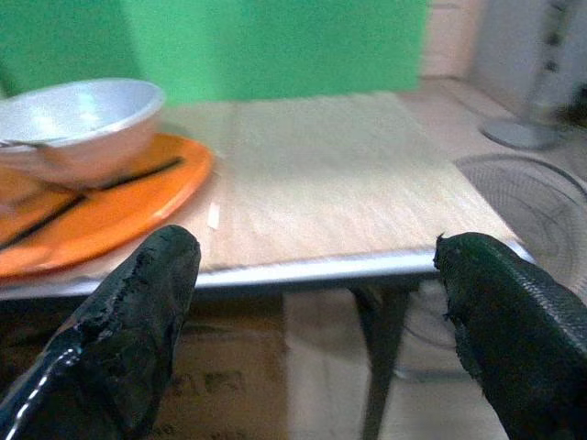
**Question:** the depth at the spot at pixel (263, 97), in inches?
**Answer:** 19.5 in

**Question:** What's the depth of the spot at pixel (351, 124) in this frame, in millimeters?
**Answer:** 443 mm

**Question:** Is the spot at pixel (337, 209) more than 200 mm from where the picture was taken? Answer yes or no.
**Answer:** yes

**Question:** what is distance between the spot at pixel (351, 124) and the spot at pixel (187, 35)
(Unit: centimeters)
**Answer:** 22.0 cm

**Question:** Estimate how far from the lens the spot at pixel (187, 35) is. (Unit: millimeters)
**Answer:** 436 mm

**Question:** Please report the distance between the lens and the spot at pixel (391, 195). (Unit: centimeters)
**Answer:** 32.5 cm

